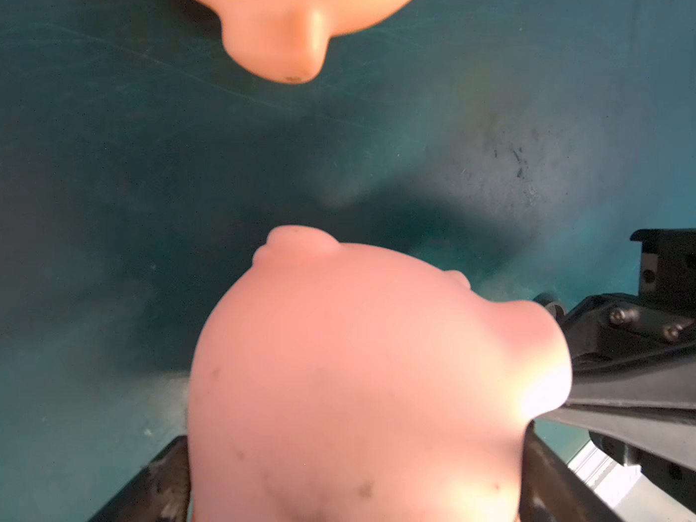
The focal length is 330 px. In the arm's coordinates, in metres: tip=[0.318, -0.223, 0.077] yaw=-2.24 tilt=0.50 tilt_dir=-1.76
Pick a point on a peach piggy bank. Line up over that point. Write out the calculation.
Peach piggy bank: at (372, 383)
Spot straight below the gripper: (349, 424)
Offset right in the picture ≈ -0.002 m
Offset up in the picture ≈ 0.025 m
Picture right, in the arm's axes = (cos(yaw), sin(yaw)) = (cos(-2.24), sin(-2.24)) = (-0.620, -0.784)
Picture up, in the arm's axes = (-sin(yaw), cos(yaw)) = (0.784, -0.620)
Move = offset right · picture right + offset up · picture up = -0.002 · (-0.620, -0.784) + 0.025 · (0.784, -0.620) = (0.021, -0.014) m
Target = tip + move = (0.318, -0.223) + (0.021, -0.014) = (0.339, -0.237) m
Length of the move = √(0.021² + (-0.014)²) = 0.025 m
Lined up before the move (within 0.02 m)? 0.025 ≥ 0.02, so no
